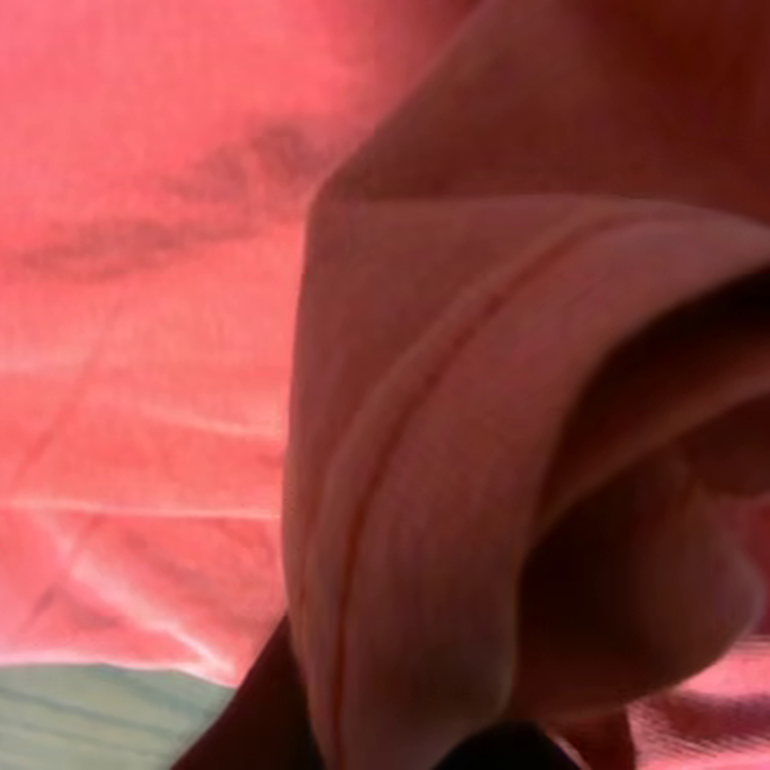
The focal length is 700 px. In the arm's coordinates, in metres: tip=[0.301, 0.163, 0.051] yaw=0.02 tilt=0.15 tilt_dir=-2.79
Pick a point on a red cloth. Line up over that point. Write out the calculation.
Red cloth: at (5, 178)
Where the gripper would land: (408, 424)
Offset right in the picture ≈ -0.078 m
Offset up in the picture ≈ 0.049 m
Picture right, in the arm's axes = (cos(yaw), sin(yaw)) = (cos(0.02), sin(0.02)) = (1.000, 0.020)
Picture up, in the arm's axes = (-sin(yaw), cos(yaw)) = (-0.020, 1.000)
Move = offset right · picture right + offset up · picture up = -0.078 · (1.000, 0.020) + 0.049 · (-0.020, 1.000) = (-0.079, 0.047) m
Target = tip + move = (0.301, 0.163) + (-0.079, 0.047) = (0.222, 0.210) m
Distance to move = √((-0.079)² + 0.047²) = 0.092 m
Lined up already (within 0.02 m)? 0.092 ≥ 0.02, so no
